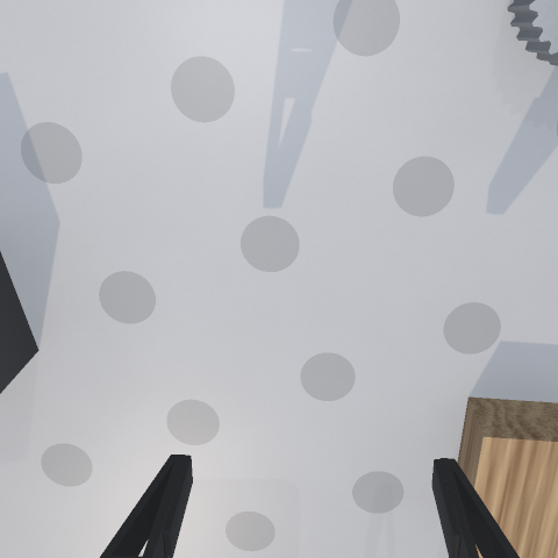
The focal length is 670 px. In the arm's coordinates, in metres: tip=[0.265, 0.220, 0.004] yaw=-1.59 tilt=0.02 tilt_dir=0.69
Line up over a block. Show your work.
Block: at (524, 469)
Where the gripper would land: (315, 359)
Offset right in the picture ≈ 0.052 m
Offset up in the picture ≈ -0.020 m
Picture right, in the arm's axes = (cos(yaw), sin(yaw)) = (cos(-1.59), sin(-1.59)) = (-0.019, -1.000)
Picture up, in the arm's axes = (-sin(yaw), cos(yaw)) = (1.000, -0.019)
Move = offset right × picture right + offset up × picture up = 0.052 × (-0.019, -1.000) + (-0.020) × (1.000, -0.019) = (-0.021, -0.052) m
Target = tip + move = (0.265, 0.220) + (-0.021, -0.052) = (0.244, 0.168) m
Length of the move = √((-0.021)² + (-0.052)²) = 0.056 m
Lined up already (within 0.02 m)? 0.056 ≥ 0.02, so no
